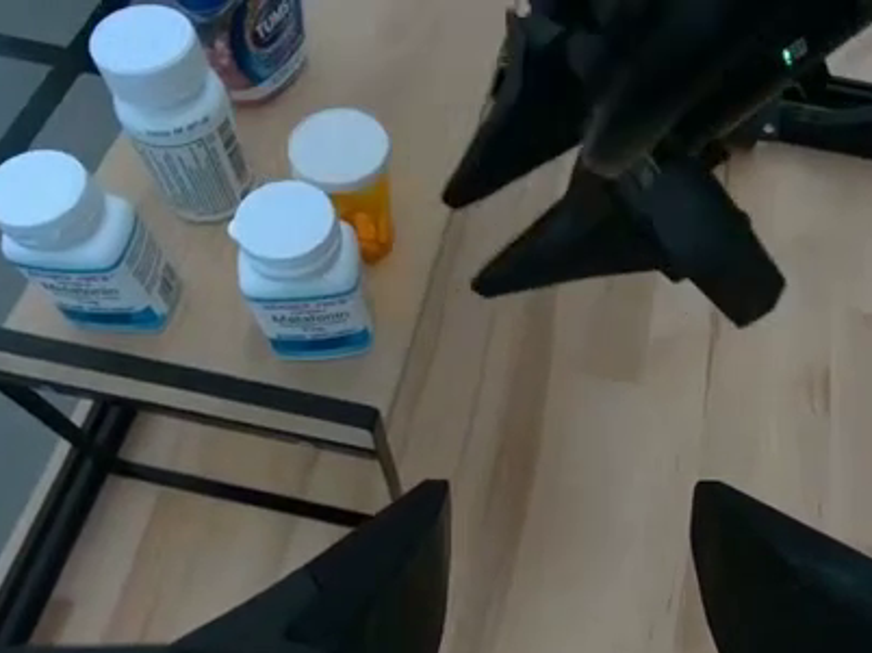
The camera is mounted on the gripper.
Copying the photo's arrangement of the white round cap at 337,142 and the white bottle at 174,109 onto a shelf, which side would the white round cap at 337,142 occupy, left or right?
Right.
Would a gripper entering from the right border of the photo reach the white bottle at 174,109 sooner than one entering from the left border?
No.
